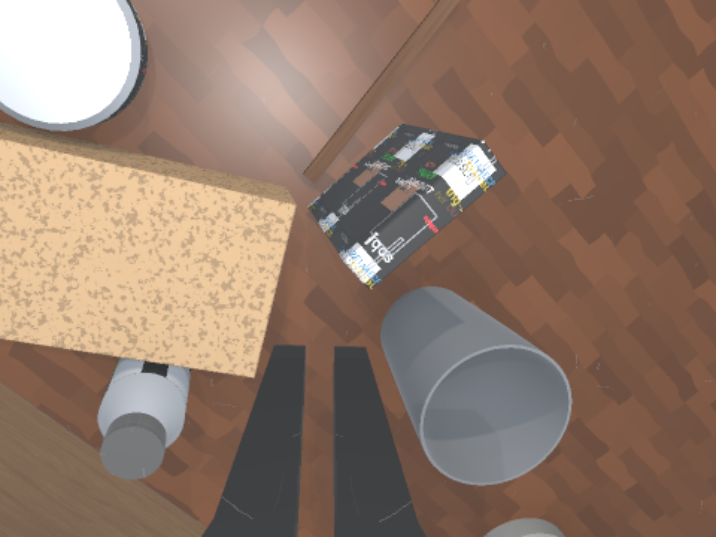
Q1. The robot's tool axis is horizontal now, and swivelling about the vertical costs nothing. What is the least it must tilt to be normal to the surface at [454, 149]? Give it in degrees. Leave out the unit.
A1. 0

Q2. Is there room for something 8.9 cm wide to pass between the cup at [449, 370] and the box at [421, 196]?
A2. No.

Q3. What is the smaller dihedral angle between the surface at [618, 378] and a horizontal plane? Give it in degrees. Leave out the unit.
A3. 0

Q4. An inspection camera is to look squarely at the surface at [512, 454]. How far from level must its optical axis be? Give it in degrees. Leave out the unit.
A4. 3

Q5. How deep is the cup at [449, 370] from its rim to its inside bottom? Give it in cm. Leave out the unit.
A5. 10.5

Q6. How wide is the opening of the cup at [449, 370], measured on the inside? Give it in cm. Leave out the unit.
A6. 7.9

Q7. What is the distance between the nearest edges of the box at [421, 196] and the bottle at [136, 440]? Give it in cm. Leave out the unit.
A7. 11.8

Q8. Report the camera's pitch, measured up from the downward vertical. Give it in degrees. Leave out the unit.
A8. 22

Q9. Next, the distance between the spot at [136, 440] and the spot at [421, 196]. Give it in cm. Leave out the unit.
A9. 17.8

